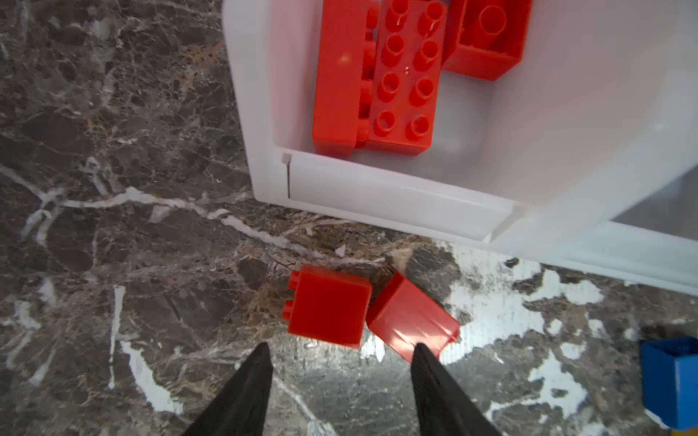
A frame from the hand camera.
Prompt: distance from camera to the surface at (413, 403), in centimeters? A rough figure will do. Answer in a sentence.
Response: It's 15 centimetres away.

Prompt: distance from camera to the surface at (520, 36), in centimeters? A rough figure will do. Answer in a sentence.
Response: It's 11 centimetres away.

Prompt: distance from camera to the surface at (275, 147), in centimeters? A rough figure will do. Answer in a sentence.
Response: It's 9 centimetres away.

Prompt: distance from camera to the surface at (226, 22), in centimeters? A rough figure will do. Answer in a sentence.
Response: It's 6 centimetres away.

Prompt: distance from camera to the surface at (369, 110), in centimeters? A rough figure will do. Answer in a sentence.
Response: It's 12 centimetres away.

